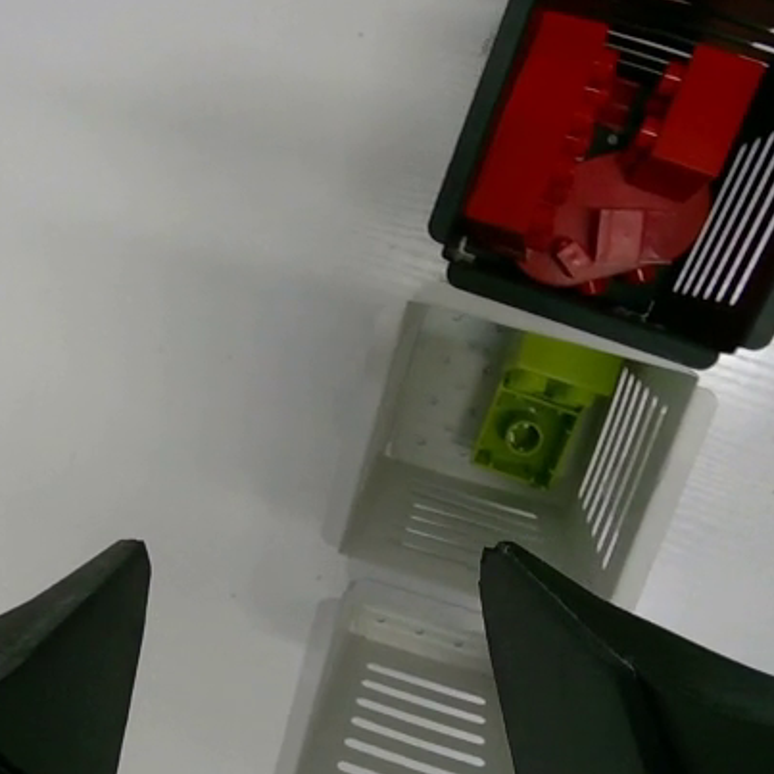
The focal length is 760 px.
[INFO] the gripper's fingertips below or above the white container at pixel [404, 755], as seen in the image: above
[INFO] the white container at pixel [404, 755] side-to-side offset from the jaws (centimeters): right: 3.0
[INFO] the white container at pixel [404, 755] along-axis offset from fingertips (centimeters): 1.1
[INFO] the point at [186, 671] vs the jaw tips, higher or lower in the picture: lower
